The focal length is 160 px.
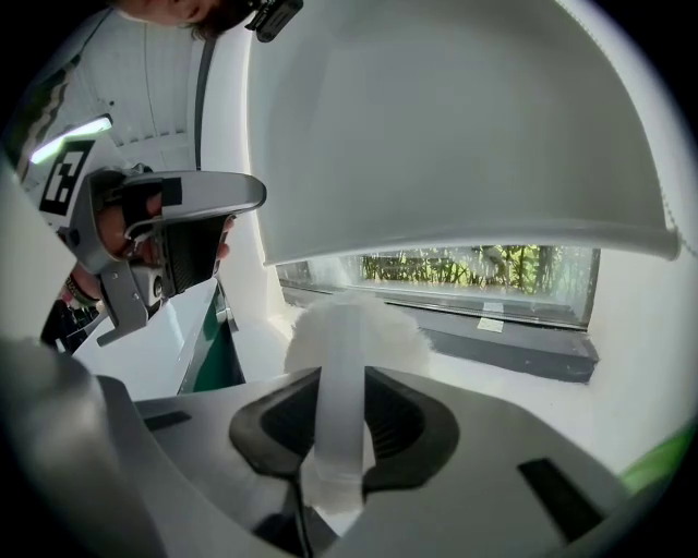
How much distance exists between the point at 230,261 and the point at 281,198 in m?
0.30

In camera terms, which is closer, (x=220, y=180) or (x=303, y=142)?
(x=220, y=180)

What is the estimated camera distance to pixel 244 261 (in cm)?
52.0

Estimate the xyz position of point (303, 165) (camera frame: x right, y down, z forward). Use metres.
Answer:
(-0.091, -0.228, 0.277)

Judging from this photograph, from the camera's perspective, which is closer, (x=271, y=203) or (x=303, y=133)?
(x=303, y=133)

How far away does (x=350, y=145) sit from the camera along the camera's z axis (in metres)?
0.20

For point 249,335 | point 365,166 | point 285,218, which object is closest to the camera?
point 365,166

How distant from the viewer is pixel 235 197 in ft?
0.33

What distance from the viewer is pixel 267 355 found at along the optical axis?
1.171ft

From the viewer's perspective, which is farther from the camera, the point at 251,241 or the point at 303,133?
the point at 251,241

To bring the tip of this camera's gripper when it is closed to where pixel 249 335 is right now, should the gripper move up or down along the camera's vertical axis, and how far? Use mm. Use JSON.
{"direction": "down", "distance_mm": 122}

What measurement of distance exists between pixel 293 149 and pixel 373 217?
251mm

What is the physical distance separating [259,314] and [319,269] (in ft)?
1.17

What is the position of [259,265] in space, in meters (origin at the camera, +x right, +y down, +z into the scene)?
(-0.331, -0.059, 0.551)

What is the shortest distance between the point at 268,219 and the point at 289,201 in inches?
5.98

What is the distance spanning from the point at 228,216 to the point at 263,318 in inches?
21.46

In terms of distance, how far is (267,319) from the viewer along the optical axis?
0.57 metres

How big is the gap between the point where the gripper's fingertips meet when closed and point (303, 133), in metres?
0.38

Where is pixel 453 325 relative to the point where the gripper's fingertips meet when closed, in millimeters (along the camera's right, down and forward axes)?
(194, 27, 161)

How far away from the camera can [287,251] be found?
421mm

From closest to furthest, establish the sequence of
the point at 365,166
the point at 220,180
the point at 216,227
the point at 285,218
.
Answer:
1. the point at 220,180
2. the point at 216,227
3. the point at 365,166
4. the point at 285,218

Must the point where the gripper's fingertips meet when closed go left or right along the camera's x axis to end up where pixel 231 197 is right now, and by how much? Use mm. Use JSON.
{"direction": "left", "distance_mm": 82}

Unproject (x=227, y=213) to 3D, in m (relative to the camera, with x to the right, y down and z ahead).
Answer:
(-0.099, -0.055, 0.109)

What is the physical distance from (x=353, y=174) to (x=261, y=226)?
43.6 cm

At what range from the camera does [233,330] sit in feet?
1.73

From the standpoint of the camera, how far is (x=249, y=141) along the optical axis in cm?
42.8

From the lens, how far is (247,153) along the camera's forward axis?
17.87 inches
